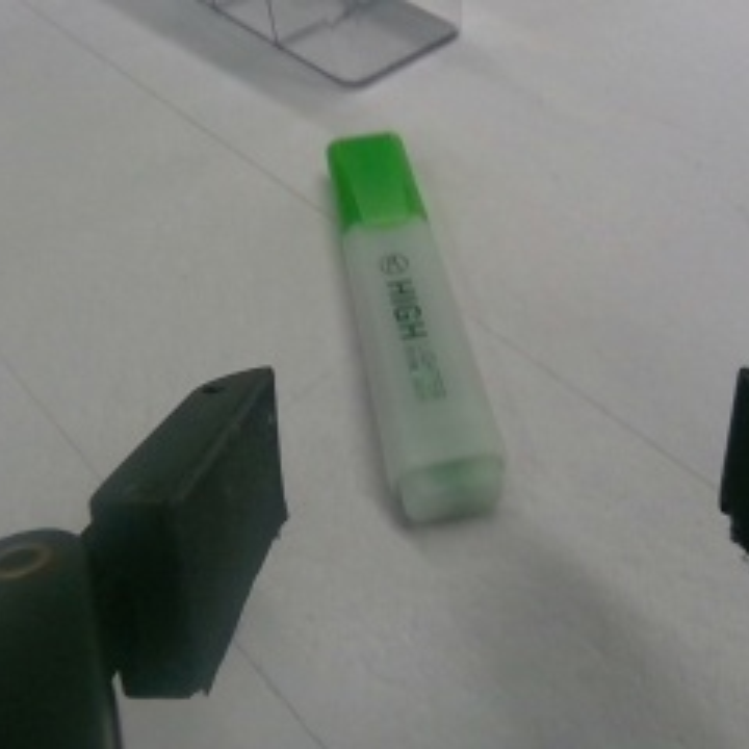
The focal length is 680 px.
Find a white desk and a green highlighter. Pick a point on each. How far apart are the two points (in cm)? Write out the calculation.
White desk: at (747, 188), depth ≈ 21.1 cm
Green highlighter: at (413, 329), depth ≈ 15.9 cm
Offset in the image plane ≈ 11.2 cm
Depth offset = 21.1 − 15.9 = 5.2 cm
Straight-line distance = √(offset in the image plane² + depth offset²) = √(11.2² + 5.2²) = 12.3 cm
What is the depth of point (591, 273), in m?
0.19
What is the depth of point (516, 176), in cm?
21.4
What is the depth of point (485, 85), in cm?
24.2
